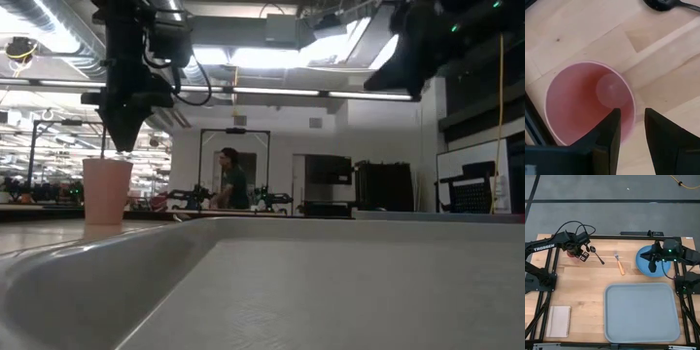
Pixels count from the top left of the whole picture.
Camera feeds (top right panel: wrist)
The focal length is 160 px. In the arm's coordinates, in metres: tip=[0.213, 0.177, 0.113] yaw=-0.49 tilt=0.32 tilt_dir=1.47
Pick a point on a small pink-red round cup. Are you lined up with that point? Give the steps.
Small pink-red round cup: pixel (589, 101)
Where the gripper would land: (635, 98)
Offset right in the image ≈ -0.062 m
Offset up in the image ≈ -0.003 m
Image right, in the arm's axes = (cos(yaw), sin(yaw)) = (cos(-0.49), sin(-0.49)) = (0.882, -0.471)
Image up, in the arm's axes = (-sin(yaw), cos(yaw)) = (0.471, 0.882)
Move = offset right · image right + offset up · image up = -0.062 · (0.882, -0.471) + (-0.003) · (0.471, 0.882) = (-0.056, 0.027) m
New position = tip + move = (0.213, 0.177) + (-0.056, 0.027) = (0.157, 0.204) m
Length of the move = √((-0.056)² + 0.027²) = 0.062 m
Lined up (within 0.02 m)? 0.062 ≥ 0.02, so no
